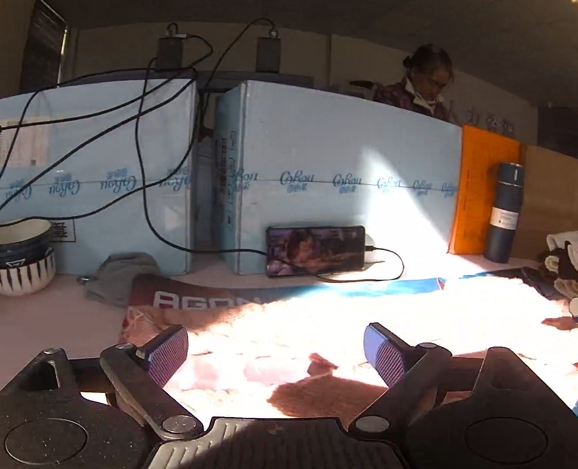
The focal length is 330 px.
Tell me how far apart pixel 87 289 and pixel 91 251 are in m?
0.081

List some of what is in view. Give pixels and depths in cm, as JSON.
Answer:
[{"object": "phone", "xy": [315, 250], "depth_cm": 48.6}, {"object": "bowl", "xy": [18, 256], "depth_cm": 29.8}, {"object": "grey cloth", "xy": [121, 273], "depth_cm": 36.4}]

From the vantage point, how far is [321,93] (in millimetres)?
452

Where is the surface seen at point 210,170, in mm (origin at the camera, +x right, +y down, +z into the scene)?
(-146, -120, 597)

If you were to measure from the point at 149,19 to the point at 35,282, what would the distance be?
4033 millimetres

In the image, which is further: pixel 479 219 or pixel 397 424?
pixel 479 219

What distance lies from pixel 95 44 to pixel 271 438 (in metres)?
4.473

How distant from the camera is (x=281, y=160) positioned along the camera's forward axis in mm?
452

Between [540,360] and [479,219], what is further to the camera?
[479,219]

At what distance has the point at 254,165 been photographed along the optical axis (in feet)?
1.436

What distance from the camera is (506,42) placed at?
106.55 inches

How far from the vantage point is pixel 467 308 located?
0.368m

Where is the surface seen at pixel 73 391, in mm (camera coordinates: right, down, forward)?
(-53, 38, 61)

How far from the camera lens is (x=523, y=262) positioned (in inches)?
25.31

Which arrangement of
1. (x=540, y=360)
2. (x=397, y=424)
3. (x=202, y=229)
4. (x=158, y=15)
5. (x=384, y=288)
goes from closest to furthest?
(x=397, y=424)
(x=540, y=360)
(x=384, y=288)
(x=202, y=229)
(x=158, y=15)

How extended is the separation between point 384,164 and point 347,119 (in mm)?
103

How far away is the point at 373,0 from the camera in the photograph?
8.573 ft

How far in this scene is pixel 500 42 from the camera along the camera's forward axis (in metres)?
2.778
